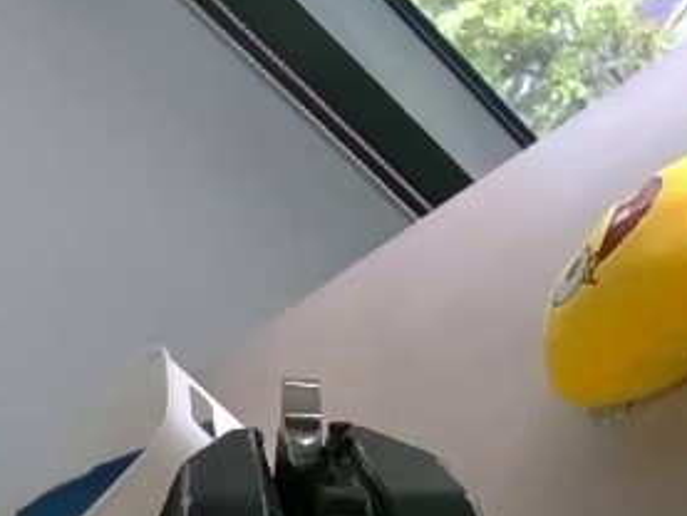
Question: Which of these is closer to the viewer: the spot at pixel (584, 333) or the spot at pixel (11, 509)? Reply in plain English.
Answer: The spot at pixel (584, 333) is the nearer one.

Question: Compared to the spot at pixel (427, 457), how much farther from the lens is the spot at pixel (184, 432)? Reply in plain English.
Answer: 405 millimetres, approximately.

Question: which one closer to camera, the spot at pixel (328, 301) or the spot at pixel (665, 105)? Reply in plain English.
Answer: The spot at pixel (665, 105) is closer.

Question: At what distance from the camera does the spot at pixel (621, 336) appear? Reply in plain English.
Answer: Roughly 367 millimetres from the viewpoint.

